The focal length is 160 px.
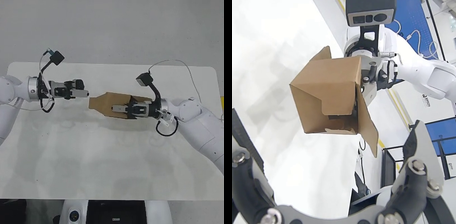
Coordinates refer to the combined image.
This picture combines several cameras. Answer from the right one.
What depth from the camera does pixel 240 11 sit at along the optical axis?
30.2cm

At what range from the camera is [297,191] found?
1.027 ft

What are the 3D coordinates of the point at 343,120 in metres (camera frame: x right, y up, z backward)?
(-0.001, -0.011, -0.216)

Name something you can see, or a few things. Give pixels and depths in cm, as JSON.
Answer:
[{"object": "carton", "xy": [324, 91], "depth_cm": 18.5}]

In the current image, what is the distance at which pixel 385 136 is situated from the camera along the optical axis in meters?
2.587

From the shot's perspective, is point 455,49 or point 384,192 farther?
point 455,49

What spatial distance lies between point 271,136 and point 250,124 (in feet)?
0.156

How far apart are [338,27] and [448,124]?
9.674 ft

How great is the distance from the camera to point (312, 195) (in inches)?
13.68

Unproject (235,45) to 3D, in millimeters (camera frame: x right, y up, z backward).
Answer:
(-199, 123, -277)

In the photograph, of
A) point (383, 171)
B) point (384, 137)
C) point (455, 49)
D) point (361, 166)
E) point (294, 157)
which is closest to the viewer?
point (294, 157)

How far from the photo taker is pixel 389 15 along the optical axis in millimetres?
220

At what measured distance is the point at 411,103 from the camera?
372.3 cm

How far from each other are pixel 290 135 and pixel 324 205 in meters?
0.184

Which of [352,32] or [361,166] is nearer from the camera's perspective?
[352,32]

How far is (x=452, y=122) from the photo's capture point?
3457 mm

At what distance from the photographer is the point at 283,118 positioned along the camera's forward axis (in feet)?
1.094

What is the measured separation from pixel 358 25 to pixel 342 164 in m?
0.376
